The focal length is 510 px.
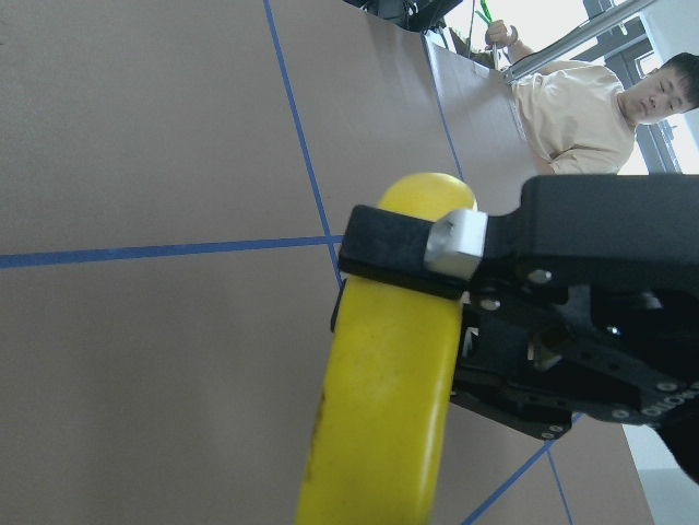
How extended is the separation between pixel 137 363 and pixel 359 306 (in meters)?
0.321

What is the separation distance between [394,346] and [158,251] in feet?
1.184

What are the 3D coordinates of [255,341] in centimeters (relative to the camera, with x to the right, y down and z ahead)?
(-9.5, 7.7, 50.8)

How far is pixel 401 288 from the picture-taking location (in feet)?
0.518

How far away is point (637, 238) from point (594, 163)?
1.668m

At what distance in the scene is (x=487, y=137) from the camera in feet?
3.535

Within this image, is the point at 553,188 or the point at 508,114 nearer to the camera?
the point at 553,188

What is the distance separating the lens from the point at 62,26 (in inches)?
17.97

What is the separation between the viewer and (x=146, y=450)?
405mm

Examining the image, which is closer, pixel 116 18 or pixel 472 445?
pixel 116 18

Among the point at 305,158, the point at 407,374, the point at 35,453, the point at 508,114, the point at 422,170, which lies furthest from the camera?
the point at 508,114

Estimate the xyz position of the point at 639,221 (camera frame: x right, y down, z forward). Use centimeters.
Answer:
(7.2, -1.1, 12.5)

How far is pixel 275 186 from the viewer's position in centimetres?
59.1

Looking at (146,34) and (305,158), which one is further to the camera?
(305,158)

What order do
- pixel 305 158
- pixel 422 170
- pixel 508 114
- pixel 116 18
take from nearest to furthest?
pixel 116 18 < pixel 305 158 < pixel 422 170 < pixel 508 114

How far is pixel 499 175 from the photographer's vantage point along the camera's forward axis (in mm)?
1064

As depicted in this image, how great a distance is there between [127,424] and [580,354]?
362 mm

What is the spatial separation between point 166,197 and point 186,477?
25.1 cm

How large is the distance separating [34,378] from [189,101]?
0.313m

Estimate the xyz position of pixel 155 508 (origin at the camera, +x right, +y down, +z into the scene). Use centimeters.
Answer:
(-15.2, 19.1, 39.7)

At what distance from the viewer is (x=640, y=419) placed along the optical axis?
181 millimetres

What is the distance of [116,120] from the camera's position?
1.536 feet

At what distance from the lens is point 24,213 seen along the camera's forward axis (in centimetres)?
39.0
